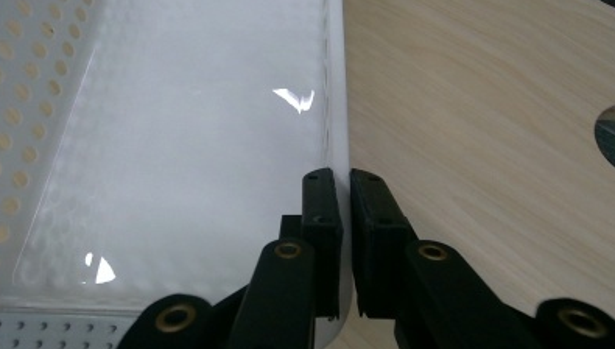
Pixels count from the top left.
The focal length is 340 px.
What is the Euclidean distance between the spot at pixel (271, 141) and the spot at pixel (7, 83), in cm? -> around 14 cm
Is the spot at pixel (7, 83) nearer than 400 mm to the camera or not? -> yep
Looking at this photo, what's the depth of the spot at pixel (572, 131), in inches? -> around 8 in
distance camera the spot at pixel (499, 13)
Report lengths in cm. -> around 23 cm
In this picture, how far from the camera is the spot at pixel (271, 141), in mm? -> around 196 mm
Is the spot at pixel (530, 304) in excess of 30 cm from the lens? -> nope
